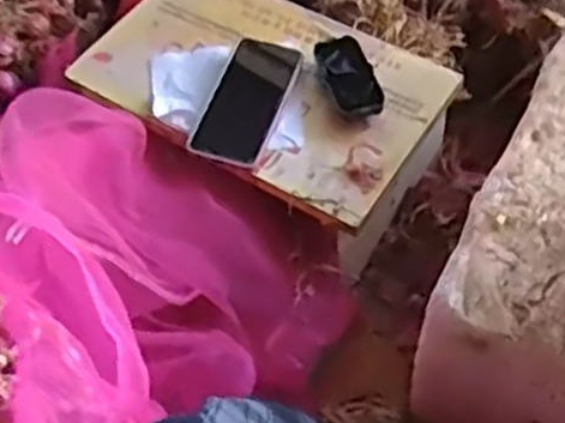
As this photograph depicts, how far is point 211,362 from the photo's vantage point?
32.24 inches

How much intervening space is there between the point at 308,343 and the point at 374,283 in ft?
0.567

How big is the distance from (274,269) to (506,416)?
0.884 ft

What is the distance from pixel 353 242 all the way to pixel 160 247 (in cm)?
22.5

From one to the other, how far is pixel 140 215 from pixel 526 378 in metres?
0.387

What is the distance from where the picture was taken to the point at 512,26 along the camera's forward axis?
0.990 m

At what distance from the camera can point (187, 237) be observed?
33.33 inches

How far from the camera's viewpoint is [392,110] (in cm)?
90.0

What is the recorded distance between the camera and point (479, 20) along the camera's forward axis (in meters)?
1.016

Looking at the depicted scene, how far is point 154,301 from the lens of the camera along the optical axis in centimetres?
82.3

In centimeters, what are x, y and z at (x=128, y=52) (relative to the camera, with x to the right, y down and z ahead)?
(-17.3, -18.2, 96.7)

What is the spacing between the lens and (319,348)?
0.853m

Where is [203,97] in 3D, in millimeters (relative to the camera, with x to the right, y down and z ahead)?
(-84, -122, 909)

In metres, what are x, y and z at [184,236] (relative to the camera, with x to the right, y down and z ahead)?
(-0.096, 0.024, 0.845)

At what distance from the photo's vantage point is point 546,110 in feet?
2.391

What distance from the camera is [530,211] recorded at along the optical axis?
2.215 feet

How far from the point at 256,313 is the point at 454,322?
25.4 cm
